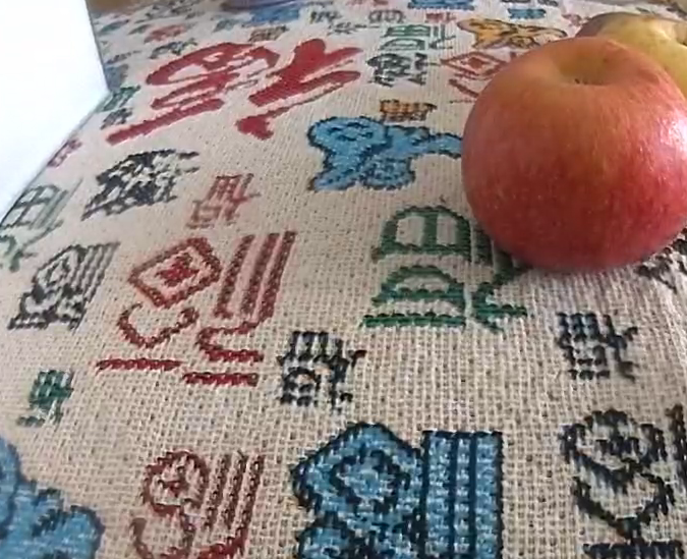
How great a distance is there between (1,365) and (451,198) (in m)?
0.151

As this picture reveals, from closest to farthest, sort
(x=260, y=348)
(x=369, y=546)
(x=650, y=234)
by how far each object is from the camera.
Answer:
(x=369, y=546) < (x=650, y=234) < (x=260, y=348)

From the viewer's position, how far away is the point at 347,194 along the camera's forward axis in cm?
20.9

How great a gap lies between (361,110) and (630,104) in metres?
0.142

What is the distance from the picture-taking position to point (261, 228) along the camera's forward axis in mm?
202

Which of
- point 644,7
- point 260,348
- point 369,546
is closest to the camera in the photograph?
point 369,546

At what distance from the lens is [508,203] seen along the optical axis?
151mm

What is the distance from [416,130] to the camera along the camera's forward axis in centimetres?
23.8

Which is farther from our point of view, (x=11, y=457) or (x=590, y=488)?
(x=11, y=457)

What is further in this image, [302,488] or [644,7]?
[644,7]

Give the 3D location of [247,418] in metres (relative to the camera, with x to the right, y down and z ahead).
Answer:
(-0.023, 0.032, 0.144)

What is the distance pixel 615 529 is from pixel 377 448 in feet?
0.175

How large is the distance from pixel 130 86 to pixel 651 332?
299 millimetres

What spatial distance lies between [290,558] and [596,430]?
2.83 inches

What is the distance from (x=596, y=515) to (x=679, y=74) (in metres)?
0.139

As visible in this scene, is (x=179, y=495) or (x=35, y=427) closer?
(x=179, y=495)

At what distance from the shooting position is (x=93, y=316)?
182mm

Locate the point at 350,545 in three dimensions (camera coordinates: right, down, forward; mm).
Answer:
(0, 52, 116)

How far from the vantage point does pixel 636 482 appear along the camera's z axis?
0.115 metres

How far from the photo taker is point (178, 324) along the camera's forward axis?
17.3 centimetres

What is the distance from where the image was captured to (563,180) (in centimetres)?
13.8

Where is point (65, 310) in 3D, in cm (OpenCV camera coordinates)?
(-8.9, 0.5, 18.7)

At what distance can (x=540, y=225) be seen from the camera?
14.7 centimetres
